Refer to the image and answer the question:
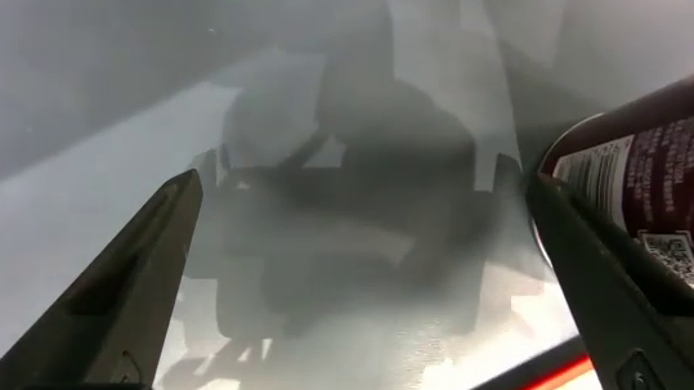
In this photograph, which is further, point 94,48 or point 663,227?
point 94,48

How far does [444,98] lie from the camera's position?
6.00 inches

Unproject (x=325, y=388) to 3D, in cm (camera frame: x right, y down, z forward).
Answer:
(-0.7, 6.6, 14.1)

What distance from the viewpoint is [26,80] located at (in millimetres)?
156

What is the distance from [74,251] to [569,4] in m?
0.201

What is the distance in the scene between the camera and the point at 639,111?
0.109 m

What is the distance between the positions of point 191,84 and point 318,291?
0.089 metres

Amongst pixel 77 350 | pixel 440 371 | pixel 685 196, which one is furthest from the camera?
pixel 440 371

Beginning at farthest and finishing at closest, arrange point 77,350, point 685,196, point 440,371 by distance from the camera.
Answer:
point 440,371, point 685,196, point 77,350

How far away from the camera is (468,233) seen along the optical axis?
0.483 feet

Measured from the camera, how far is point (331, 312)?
0.474 ft

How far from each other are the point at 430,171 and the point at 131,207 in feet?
0.356

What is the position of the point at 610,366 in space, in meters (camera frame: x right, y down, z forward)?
(0.057, 0.037, 0.091)

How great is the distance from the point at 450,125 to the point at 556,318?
0.075 m

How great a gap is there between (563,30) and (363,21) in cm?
7.2

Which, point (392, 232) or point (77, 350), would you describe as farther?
point (392, 232)

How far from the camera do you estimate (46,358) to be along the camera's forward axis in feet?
0.217

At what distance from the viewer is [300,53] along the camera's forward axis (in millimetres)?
155

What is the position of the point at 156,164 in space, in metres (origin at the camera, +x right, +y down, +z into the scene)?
(-0.070, -0.011, 0.151)

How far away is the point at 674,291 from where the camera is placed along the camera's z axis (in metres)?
0.086

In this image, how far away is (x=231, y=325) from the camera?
0.145 m

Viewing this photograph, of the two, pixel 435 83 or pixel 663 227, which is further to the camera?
pixel 435 83

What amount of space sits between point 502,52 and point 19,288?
0.195 meters
